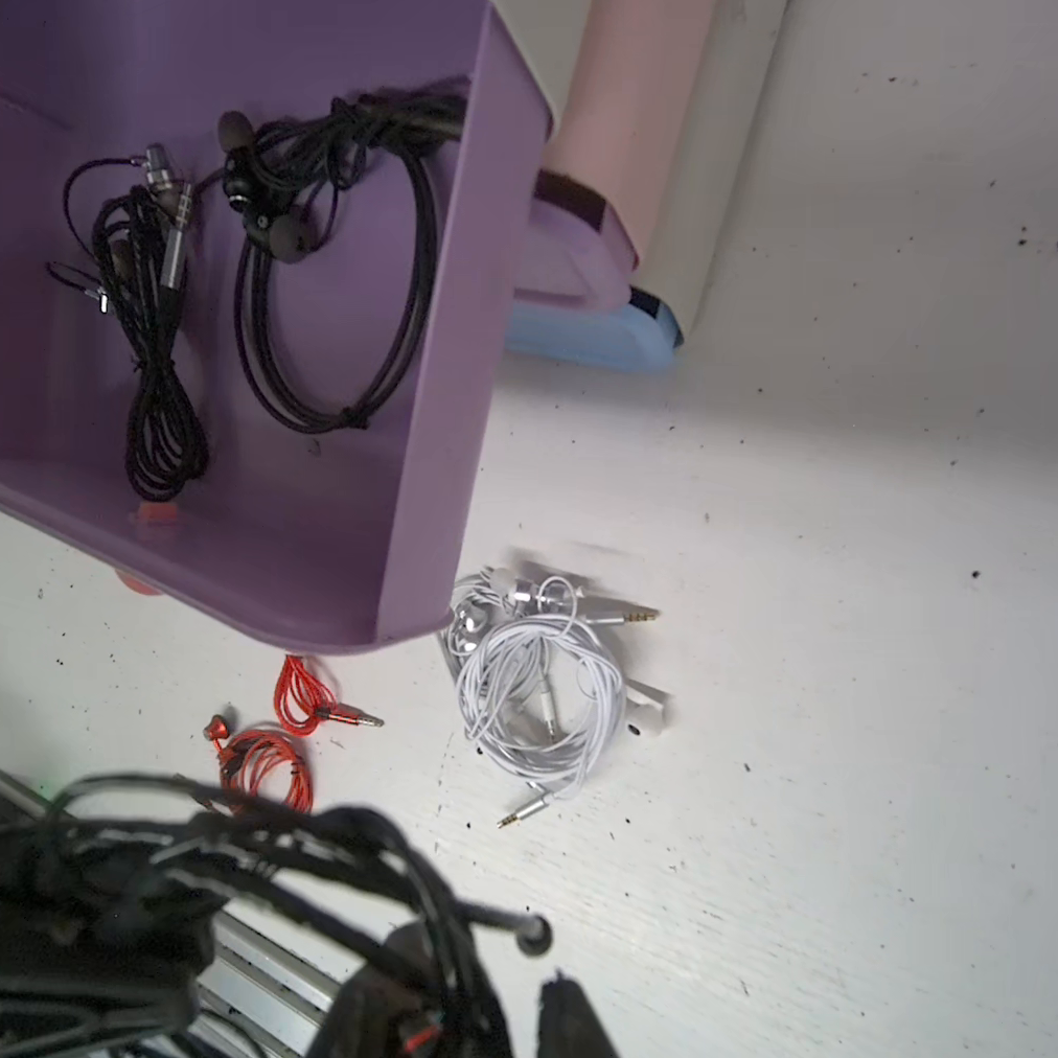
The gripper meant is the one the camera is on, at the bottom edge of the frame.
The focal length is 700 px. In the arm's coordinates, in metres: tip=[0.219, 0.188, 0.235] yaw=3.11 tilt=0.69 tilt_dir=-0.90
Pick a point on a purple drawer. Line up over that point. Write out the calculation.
Purple drawer: at (412, 558)
Where the gripper would land: (459, 1007)
Gap right in the picture ≈ -0.038 m
Gap up in the picture ≈ 0.067 m
Picture right, in the arm's axes = (cos(yaw), sin(yaw)) = (cos(3.11), sin(3.11)) = (-1.000, 0.032)
Picture up, in the arm's axes = (-sin(yaw), cos(yaw)) = (-0.032, -1.000)
Move = gap right × picture right + gap up × picture up = -0.038 × (-1.000, 0.032) + 0.067 × (-0.032, -1.000) = (0.036, -0.068) m
New position = tip + move = (0.219, 0.188) + (0.036, -0.068) = (0.255, 0.120) m
Length of the move = √(0.036² + (-0.068)²) = 0.077 m
Already lined up (within 0.02 m)? 0.077 ≥ 0.02, so no
